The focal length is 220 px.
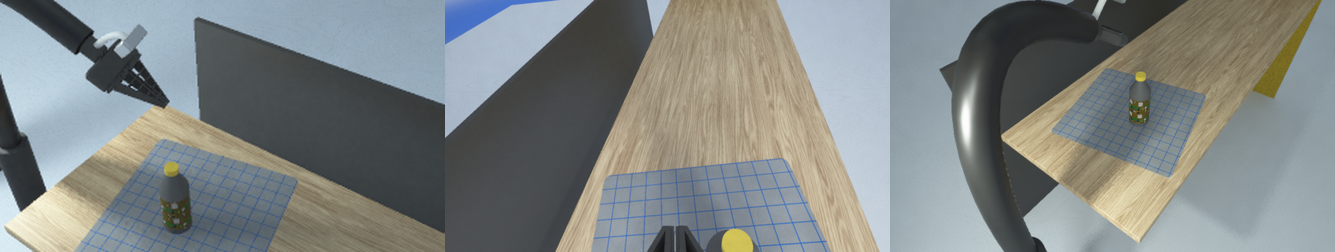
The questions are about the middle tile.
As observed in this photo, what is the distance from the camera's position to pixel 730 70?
74.7 cm

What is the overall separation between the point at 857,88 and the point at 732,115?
5.720ft

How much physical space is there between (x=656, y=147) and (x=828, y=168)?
37.7cm

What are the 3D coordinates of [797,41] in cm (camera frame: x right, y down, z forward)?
(133.8, -87.3, 231.3)

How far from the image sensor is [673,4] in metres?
1.248

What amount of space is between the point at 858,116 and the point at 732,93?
1.428 meters

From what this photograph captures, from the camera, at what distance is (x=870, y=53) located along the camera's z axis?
2.010 m

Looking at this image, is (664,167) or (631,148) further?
(631,148)

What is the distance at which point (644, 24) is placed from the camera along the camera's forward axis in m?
1.452

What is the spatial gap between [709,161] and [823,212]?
0.228 meters

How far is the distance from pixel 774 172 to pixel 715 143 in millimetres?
144

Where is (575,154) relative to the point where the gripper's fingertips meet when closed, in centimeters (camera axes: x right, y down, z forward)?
(-32.9, 3.9, 66.7)

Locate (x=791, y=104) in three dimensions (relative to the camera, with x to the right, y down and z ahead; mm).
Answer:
(333, -58, 602)

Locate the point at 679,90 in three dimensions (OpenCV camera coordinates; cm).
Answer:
(3.7, -11.4, 71.1)

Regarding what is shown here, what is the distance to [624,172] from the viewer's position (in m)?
0.525

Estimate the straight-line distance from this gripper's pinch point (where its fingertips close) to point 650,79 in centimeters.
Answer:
68.2

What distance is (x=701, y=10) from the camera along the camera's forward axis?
1.136 metres

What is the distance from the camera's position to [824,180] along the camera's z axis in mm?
446

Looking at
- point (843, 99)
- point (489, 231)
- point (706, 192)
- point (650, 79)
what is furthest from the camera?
point (843, 99)

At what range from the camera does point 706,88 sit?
697mm

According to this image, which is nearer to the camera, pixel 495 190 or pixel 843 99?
pixel 495 190

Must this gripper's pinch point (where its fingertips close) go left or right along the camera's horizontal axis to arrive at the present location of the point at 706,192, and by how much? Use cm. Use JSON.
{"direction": "right", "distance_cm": 7.5}

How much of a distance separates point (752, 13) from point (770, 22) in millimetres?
122

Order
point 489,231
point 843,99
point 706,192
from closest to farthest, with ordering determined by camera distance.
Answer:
point 706,192, point 489,231, point 843,99

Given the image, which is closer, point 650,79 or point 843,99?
point 650,79

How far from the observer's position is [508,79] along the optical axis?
0.550 m

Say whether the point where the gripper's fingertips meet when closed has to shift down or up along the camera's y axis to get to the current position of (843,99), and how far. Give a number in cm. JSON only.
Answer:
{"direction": "up", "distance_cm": 25.6}
